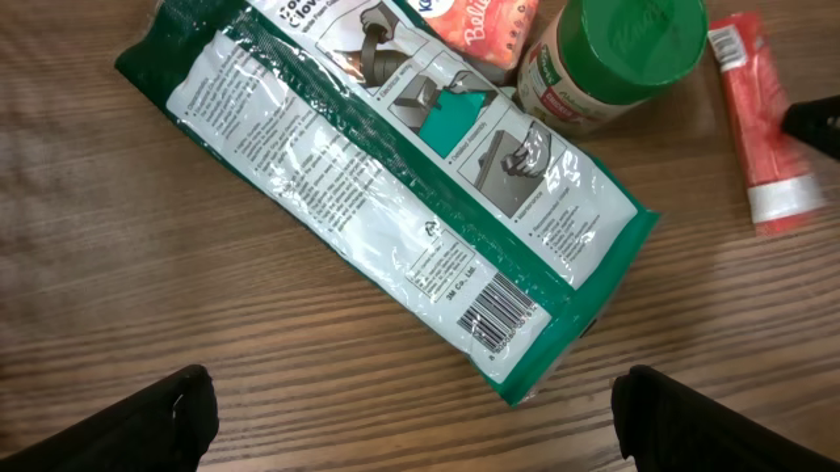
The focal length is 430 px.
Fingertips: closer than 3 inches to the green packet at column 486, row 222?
nope
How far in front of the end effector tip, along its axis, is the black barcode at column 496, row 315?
It's 4.7 inches.
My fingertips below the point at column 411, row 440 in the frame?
Nope.
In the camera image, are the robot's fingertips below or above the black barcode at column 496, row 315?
In the camera image, the robot's fingertips are below the black barcode at column 496, row 315.
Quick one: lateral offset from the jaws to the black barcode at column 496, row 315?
Should be 1.6 inches to the right.
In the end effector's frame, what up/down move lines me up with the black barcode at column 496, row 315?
It's 2.7 inches down in the gripper's frame.
